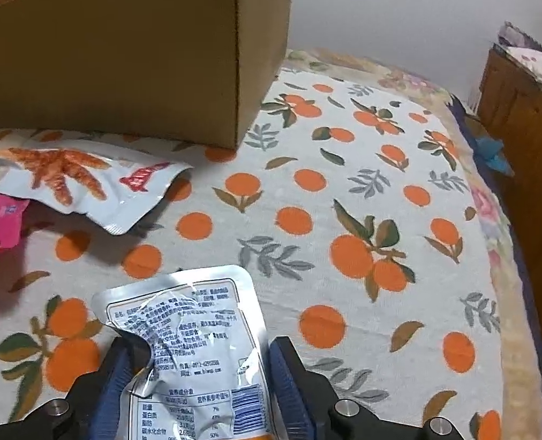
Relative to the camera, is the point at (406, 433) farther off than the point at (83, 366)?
no

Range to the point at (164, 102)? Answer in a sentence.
It's 19.8 cm away.

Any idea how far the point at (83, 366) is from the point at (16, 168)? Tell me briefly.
14.5 cm or so.

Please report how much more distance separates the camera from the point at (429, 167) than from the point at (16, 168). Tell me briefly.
Looks like 6.8 cm.

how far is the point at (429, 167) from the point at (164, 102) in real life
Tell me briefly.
roughly 19.7 cm

